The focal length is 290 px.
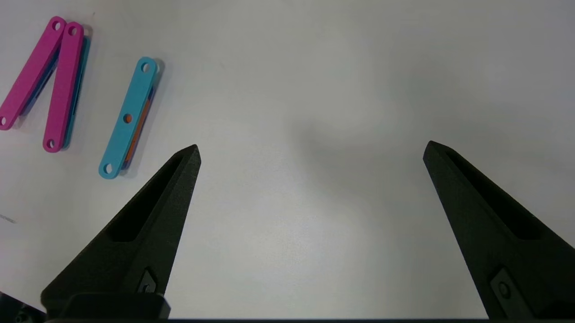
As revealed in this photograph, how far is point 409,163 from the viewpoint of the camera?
0.235 m

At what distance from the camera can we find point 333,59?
0.249 m

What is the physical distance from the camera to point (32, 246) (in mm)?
297

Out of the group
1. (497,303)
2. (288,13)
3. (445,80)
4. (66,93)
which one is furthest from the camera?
(66,93)

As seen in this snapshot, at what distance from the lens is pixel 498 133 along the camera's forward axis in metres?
0.225

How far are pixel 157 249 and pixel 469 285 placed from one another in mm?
234

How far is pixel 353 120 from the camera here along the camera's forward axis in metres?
0.244

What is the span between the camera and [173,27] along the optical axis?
27.7 centimetres

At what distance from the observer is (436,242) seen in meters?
0.228

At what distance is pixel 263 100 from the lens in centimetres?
25.8

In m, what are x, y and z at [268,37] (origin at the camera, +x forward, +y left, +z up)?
(0.260, 0.019, 0.114)

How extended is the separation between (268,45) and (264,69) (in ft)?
0.073

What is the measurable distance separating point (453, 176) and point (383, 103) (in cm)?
15.2

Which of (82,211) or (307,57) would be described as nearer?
(307,57)

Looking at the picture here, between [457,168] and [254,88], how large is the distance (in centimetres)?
19.5

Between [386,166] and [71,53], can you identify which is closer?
[386,166]

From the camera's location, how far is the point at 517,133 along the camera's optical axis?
22.2 cm

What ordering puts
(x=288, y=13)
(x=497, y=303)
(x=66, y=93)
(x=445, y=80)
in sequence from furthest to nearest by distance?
1. (x=66, y=93)
2. (x=288, y=13)
3. (x=445, y=80)
4. (x=497, y=303)

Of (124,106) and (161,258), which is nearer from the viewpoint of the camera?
(161,258)

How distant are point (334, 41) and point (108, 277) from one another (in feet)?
0.788

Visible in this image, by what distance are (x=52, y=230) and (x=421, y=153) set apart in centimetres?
35.8

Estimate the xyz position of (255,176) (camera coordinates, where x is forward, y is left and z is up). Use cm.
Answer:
(25.6, 3.0, -0.9)

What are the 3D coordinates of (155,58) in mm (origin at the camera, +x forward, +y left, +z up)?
(279, 129, 102)
